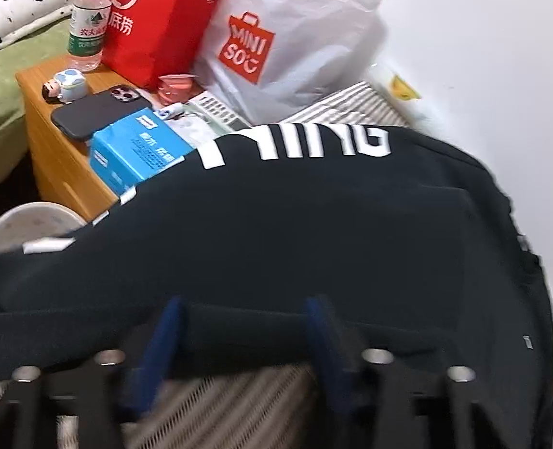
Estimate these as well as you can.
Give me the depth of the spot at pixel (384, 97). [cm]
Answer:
Close to 40.0 cm.
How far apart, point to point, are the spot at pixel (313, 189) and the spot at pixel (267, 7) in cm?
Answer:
~29.2 cm
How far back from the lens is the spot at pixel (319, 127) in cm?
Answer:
It's about 23.9 cm away.
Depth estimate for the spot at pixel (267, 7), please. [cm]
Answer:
Estimated at 31.7 cm.
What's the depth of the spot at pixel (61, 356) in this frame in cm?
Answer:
It's roughly 8.3 cm from the lens.
